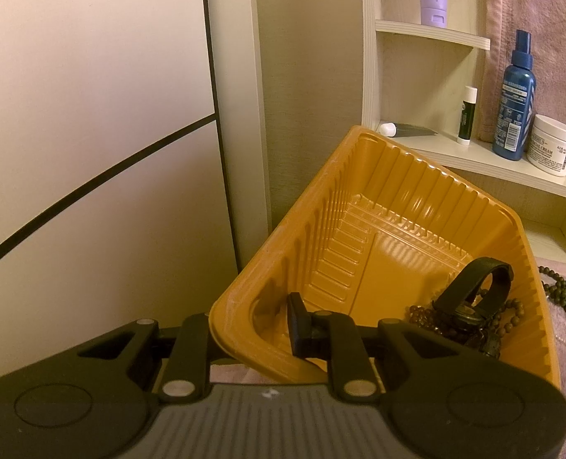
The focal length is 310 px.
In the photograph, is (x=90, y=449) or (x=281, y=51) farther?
(x=281, y=51)

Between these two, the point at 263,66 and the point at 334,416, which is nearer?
the point at 334,416

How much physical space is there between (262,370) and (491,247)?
0.973 ft

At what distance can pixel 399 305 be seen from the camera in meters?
0.210

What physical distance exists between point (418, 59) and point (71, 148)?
0.385 meters

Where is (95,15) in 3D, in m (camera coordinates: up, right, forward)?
(0.190, -0.163, 0.185)

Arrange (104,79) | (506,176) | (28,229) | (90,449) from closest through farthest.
(90,449), (28,229), (104,79), (506,176)

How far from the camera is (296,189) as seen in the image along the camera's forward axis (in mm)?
468

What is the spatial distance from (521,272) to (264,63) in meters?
0.381

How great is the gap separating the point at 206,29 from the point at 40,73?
23.5 cm

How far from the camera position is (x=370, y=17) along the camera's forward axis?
0.231 meters

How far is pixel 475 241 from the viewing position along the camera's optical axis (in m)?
0.283

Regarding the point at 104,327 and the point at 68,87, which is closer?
the point at 68,87

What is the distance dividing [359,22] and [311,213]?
300 mm

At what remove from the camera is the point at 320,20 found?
0.317 m

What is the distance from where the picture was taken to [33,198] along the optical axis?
0.183 m

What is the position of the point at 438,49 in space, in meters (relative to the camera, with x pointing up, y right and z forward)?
(0.217, 0.191, 0.291)

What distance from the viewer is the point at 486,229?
27.4 centimetres

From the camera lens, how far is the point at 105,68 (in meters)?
0.218

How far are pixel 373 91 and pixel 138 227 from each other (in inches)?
11.19

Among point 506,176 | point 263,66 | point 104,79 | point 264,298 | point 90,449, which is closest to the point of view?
point 90,449

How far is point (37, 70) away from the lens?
0.510 feet

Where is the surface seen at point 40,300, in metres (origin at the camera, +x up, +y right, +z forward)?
(-0.062, -0.209, 0.199)
